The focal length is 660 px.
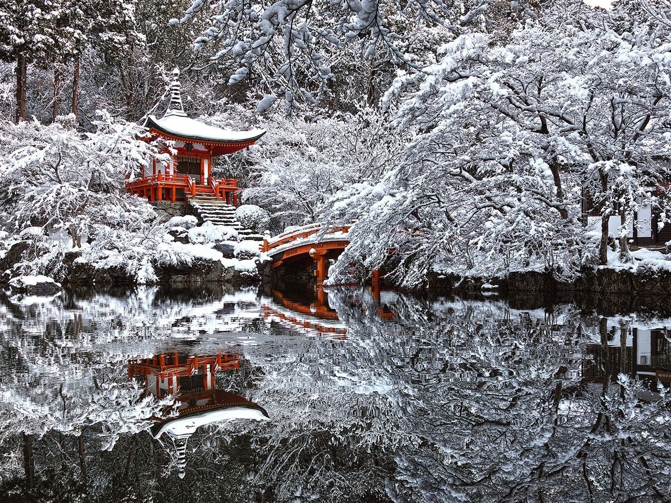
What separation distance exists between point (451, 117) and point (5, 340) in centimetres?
916

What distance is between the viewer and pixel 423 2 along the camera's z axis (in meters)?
3.51

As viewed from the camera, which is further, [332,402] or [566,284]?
[566,284]

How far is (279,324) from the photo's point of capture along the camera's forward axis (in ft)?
35.0

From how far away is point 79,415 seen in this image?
4.84m

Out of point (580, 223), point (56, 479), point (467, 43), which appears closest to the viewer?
point (56, 479)

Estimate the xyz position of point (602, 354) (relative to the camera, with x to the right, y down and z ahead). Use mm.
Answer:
(2934, 1135, 7154)

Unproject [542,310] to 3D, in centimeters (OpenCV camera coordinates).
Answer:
(389, 111, 1225)

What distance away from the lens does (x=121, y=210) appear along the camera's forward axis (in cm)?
2300

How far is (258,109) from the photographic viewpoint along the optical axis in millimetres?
3345

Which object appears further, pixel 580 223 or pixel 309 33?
pixel 580 223

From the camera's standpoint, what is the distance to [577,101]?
13.6m

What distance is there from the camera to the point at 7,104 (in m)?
32.8

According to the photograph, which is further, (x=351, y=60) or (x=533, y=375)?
(x=351, y=60)

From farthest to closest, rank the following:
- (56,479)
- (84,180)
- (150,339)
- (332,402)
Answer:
(84,180), (150,339), (332,402), (56,479)

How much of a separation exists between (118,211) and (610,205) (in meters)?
16.2

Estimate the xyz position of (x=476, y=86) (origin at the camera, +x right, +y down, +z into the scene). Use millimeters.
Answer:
(2861, -3330, 13234)

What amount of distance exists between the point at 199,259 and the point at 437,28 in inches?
509

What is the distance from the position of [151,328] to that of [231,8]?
24.7 feet

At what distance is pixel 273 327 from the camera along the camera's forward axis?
10.3 metres

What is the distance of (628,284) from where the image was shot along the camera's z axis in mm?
14913

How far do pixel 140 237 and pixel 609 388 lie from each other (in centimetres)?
1928

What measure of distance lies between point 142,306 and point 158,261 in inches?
346
